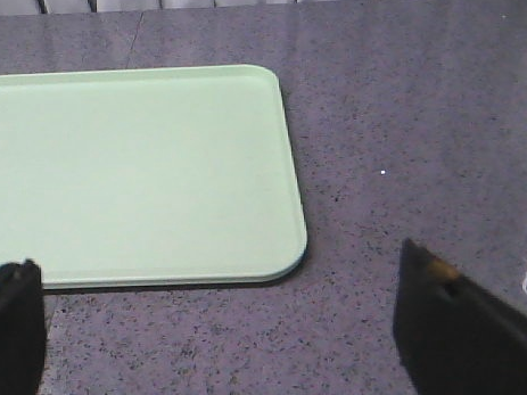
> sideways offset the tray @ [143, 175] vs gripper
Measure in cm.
5.3 cm to the left
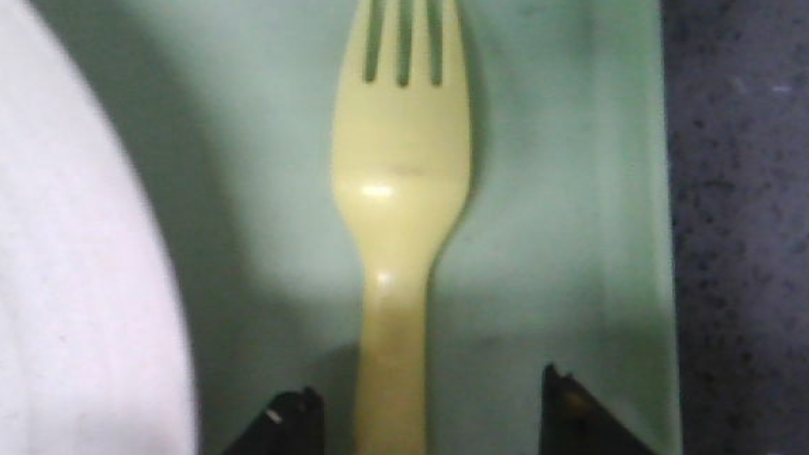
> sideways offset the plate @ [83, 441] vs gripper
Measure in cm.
6.2 cm to the left
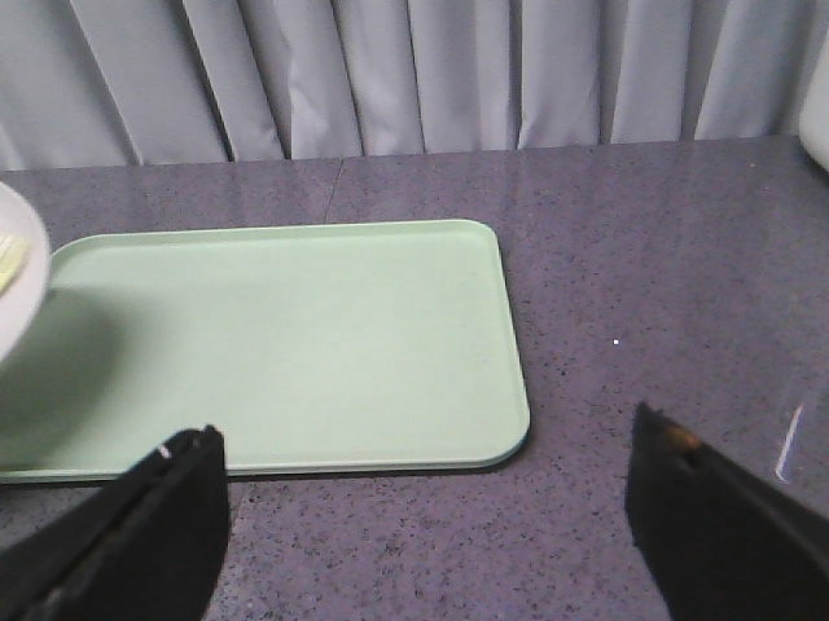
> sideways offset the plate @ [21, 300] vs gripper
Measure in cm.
22.5 cm to the left
